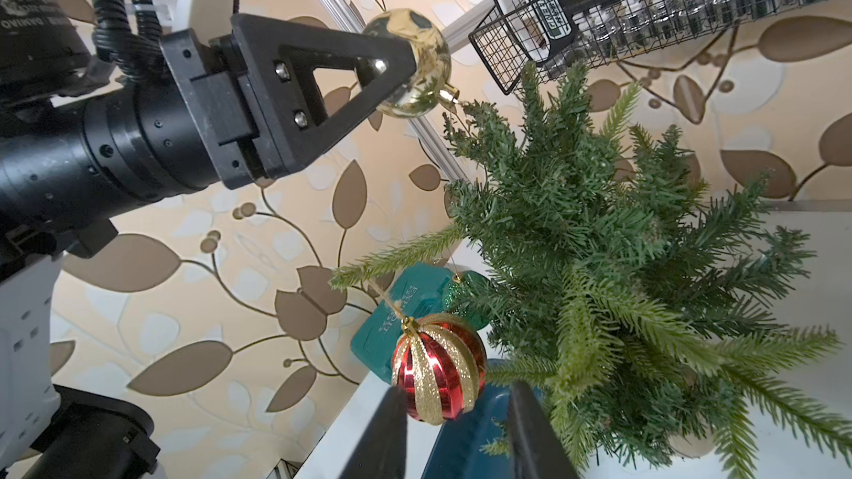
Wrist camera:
If I want the fingers aimed exactly at the shiny gold bauble at (420, 63), how do I shift them without going forward?
1.9 cm left and 6.6 cm up.
